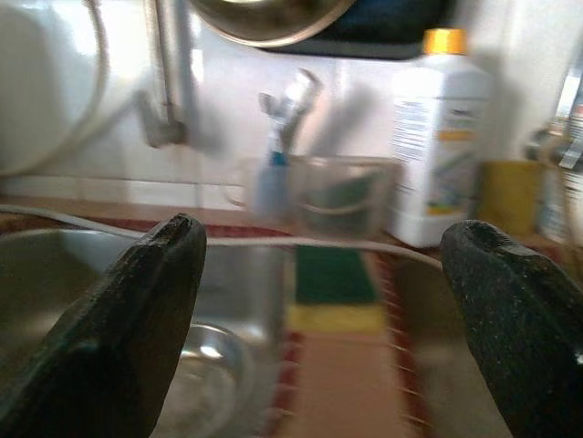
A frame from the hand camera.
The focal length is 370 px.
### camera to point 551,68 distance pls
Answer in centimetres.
42.4 centimeters.

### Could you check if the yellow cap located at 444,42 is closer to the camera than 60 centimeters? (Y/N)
Y.

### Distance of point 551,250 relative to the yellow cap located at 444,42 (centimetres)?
26.7 centimeters.

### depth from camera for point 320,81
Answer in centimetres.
45.8 centimeters.

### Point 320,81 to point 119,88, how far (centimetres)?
27.1 centimeters.

